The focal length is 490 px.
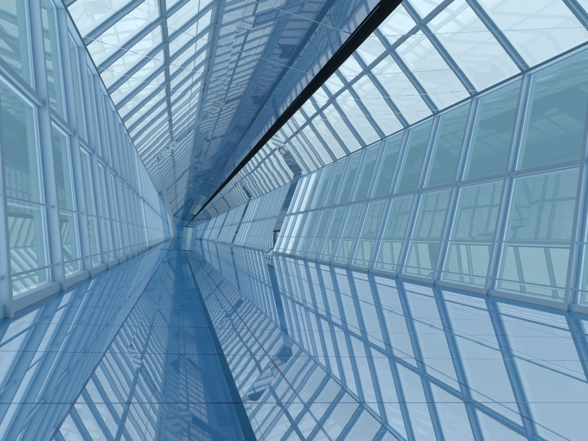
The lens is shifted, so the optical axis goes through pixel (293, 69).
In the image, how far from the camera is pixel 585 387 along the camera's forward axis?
284 centimetres

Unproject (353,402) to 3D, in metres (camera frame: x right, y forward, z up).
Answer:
(0.28, 2.32, -1.59)

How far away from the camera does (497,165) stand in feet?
134

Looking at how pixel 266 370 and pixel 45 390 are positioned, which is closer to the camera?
pixel 45 390

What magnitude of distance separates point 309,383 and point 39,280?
58.4 feet

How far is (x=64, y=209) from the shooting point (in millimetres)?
6595

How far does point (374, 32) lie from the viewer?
688 cm

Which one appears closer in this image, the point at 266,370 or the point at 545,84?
the point at 266,370

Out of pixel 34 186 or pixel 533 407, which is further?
pixel 34 186

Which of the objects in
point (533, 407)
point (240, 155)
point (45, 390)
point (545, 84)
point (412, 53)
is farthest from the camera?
point (545, 84)

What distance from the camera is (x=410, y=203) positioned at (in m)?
34.4

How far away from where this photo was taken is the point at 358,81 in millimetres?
9431

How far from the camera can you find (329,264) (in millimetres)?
17690

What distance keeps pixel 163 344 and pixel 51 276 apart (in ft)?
10.5

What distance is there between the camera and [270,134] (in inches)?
577

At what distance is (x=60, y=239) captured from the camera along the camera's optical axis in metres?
5.87

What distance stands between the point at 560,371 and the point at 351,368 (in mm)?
1447

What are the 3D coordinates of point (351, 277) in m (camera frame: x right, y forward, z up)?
(1.32, 11.22, -4.82)

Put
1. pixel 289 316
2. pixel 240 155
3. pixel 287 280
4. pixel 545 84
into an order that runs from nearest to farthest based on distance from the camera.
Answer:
pixel 289 316 → pixel 287 280 → pixel 240 155 → pixel 545 84

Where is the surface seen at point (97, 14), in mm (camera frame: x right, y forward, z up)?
(-3535, 8738, 987)

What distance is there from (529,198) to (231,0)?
4130cm

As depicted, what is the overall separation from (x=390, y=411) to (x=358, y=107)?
380 inches

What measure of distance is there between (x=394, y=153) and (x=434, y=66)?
29.8 m
